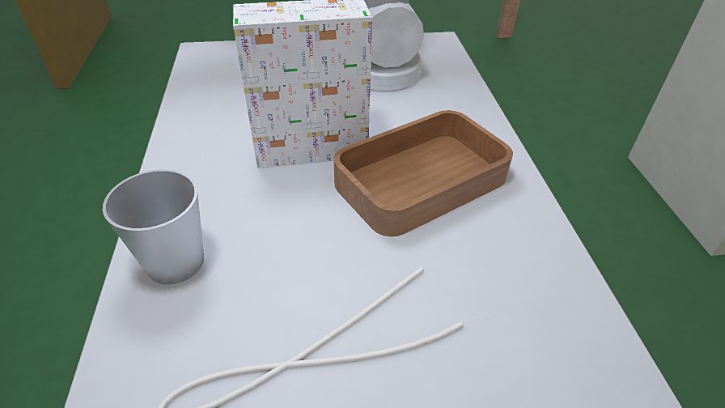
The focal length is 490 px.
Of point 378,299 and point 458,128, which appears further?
point 458,128

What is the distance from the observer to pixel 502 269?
0.564m

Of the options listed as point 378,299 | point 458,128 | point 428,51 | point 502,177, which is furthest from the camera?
point 428,51

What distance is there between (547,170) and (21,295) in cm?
171.8

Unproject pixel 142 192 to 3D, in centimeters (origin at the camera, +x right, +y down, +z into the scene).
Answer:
(-23.9, -1.3, 53.1)

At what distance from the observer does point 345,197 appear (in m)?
0.639

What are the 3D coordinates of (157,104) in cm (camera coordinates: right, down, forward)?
(-86.9, -42.3, 207.6)

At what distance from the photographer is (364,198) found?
59.2 centimetres

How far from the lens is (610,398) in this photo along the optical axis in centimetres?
45.4

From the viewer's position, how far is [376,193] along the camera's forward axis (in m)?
0.651

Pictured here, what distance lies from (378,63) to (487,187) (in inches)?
11.91

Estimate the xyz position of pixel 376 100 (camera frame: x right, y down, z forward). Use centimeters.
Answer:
(2.4, -17.4, 82.5)

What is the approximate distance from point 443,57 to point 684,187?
1.110 meters

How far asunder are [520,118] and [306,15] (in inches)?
64.64

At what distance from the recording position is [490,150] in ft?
2.254

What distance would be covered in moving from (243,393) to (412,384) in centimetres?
15.6

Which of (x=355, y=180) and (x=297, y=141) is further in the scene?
(x=297, y=141)

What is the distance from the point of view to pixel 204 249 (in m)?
0.579

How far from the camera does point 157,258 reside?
1.642 feet

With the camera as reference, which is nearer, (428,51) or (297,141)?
(297,141)

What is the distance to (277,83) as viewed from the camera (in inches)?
23.86

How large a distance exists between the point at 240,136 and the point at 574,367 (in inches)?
21.34

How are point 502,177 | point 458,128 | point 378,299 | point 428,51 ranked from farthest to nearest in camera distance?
1. point 428,51
2. point 458,128
3. point 502,177
4. point 378,299
